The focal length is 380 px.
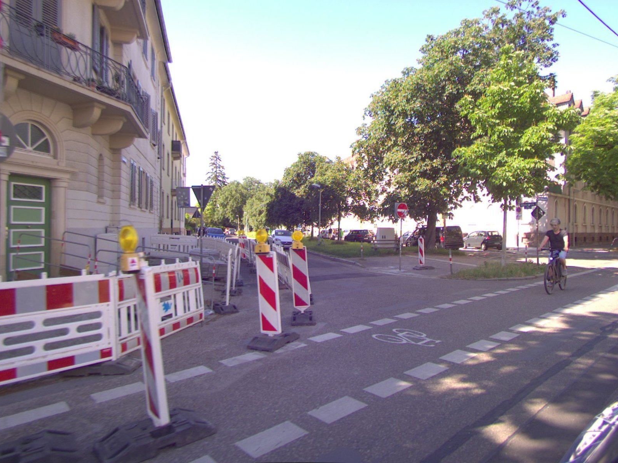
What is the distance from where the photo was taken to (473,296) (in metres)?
8.78

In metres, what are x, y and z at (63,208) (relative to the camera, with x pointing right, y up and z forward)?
(-6.01, 0.55, 9.24)

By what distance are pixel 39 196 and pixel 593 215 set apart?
43.9m

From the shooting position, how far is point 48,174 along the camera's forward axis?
8.81 m

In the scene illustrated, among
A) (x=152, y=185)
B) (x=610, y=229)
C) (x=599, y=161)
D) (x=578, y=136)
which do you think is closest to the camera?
(x=152, y=185)

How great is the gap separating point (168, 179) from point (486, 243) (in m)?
25.8

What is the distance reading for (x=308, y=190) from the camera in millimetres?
32247

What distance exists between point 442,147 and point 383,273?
11.0 metres

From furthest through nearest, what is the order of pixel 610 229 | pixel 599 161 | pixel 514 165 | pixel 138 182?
pixel 610 229, pixel 599 161, pixel 138 182, pixel 514 165

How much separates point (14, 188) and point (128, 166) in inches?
163

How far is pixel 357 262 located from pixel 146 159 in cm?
1097

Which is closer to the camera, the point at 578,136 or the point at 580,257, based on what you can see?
the point at 580,257

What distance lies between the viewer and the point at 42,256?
9.02 m

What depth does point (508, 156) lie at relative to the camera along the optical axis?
42.7 ft

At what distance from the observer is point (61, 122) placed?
9149mm

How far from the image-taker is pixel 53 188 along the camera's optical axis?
9174 mm

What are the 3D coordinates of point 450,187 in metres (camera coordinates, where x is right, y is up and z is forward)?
(7.72, 2.33, 21.13)

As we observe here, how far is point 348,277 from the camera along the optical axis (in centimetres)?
1231

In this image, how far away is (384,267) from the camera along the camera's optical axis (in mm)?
16027

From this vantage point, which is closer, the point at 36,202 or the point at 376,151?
the point at 36,202

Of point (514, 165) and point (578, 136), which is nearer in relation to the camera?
point (514, 165)

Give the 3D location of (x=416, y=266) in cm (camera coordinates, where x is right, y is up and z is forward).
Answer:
(432, -136, 1552)

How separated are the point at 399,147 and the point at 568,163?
1367cm
